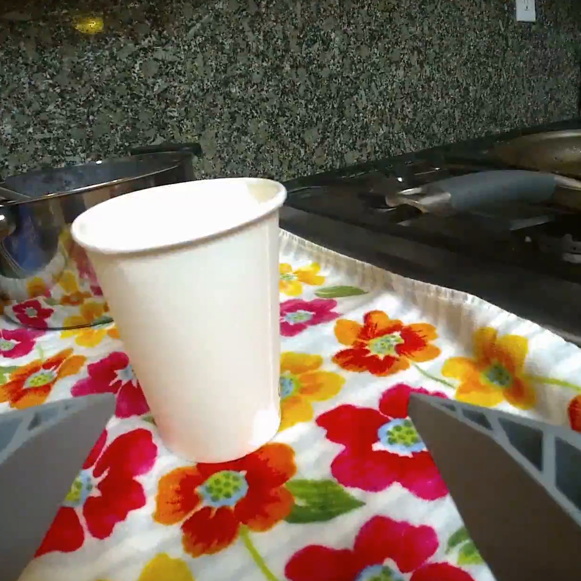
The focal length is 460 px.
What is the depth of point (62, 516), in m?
0.167
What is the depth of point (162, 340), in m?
0.164
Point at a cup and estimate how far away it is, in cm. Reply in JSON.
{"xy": [182, 256], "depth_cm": 14.7}
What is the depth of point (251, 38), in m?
0.614
